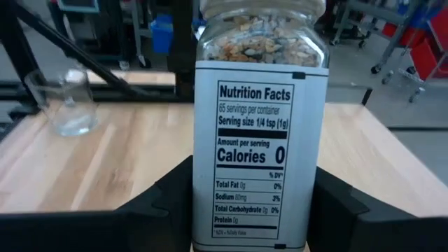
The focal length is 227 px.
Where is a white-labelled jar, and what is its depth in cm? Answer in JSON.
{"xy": [258, 133], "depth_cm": 7.4}
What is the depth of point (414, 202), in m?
0.242
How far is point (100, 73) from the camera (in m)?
0.543
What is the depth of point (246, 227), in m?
0.080
